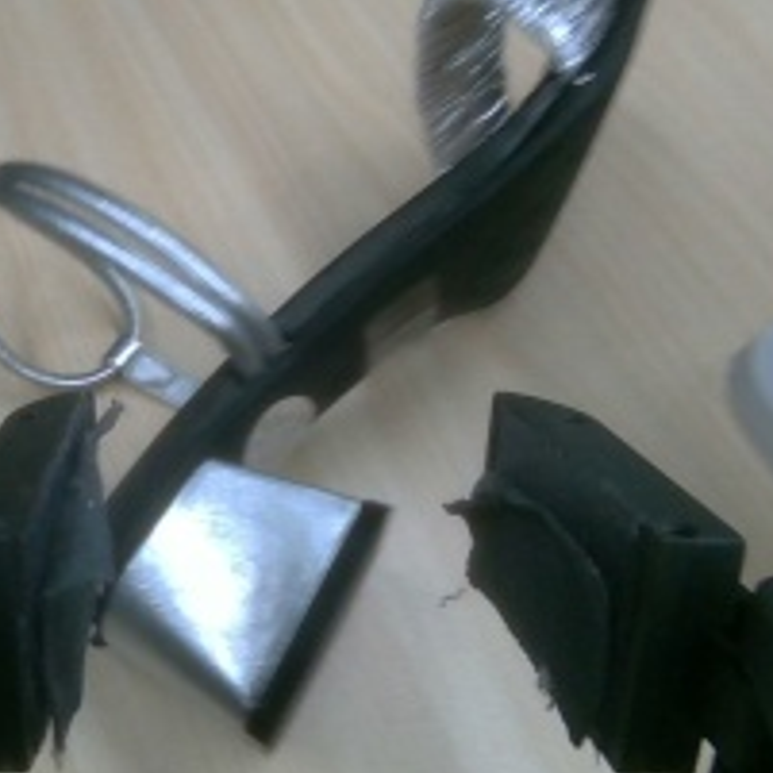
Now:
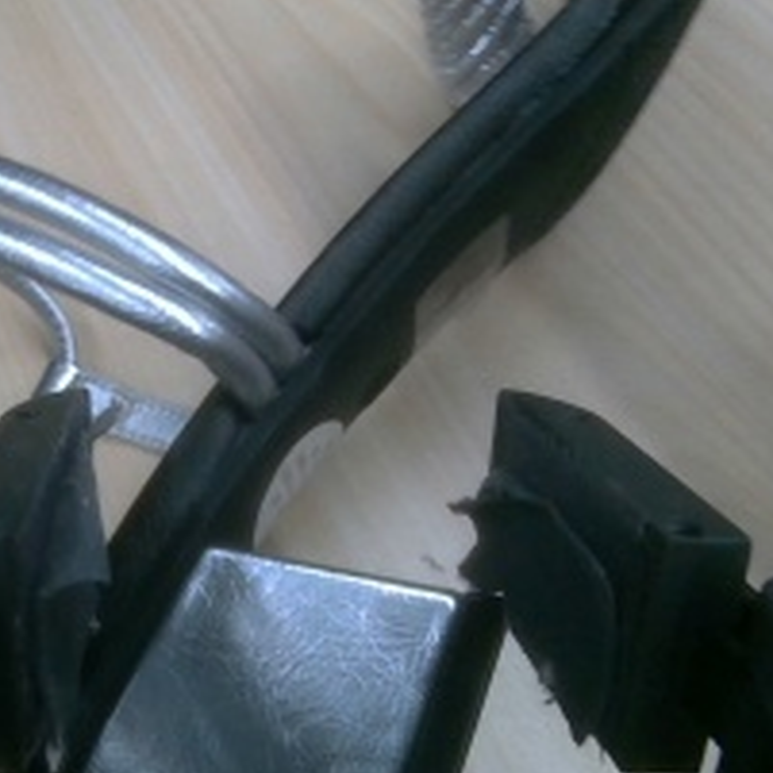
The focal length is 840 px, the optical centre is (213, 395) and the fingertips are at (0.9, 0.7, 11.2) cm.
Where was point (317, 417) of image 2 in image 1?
[290, 391]
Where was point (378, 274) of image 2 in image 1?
[342, 301]
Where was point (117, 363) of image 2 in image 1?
[166, 342]
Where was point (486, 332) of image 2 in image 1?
[457, 371]
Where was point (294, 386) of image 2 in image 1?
[275, 366]
